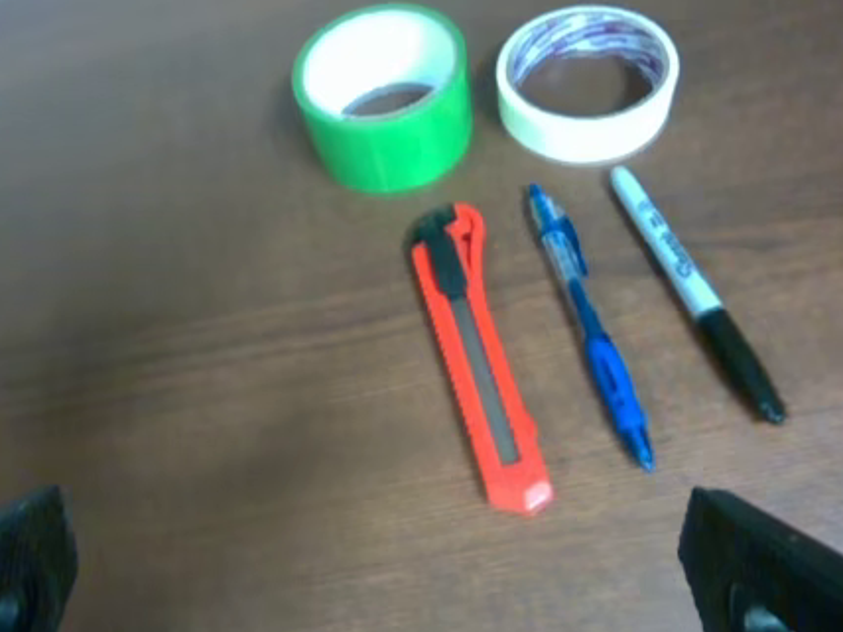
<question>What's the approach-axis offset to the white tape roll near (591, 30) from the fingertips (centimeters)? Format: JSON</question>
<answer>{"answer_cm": 31.2}</answer>
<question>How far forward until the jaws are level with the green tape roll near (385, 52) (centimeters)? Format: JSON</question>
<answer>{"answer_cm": 31.0}</answer>
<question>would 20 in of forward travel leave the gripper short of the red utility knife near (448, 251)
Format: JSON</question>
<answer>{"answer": false}</answer>
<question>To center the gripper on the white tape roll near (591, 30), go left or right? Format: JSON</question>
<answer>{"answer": "right"}</answer>
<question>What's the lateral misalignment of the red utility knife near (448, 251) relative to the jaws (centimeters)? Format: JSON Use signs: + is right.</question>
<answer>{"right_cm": 3.0}</answer>
